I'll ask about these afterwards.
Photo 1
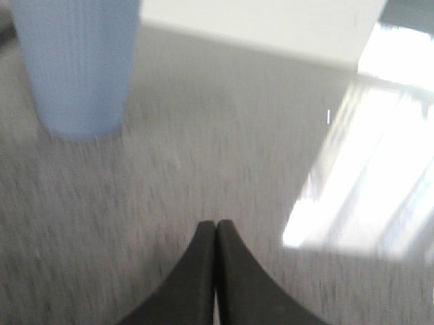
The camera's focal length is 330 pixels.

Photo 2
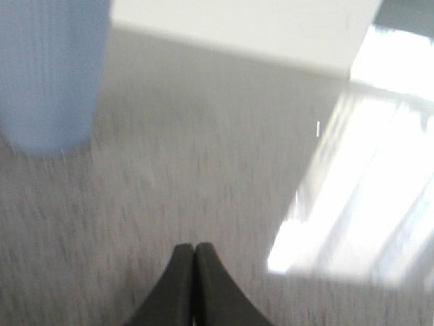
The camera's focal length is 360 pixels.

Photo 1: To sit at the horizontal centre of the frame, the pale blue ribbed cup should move right.
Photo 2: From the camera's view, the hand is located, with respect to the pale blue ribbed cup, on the right.
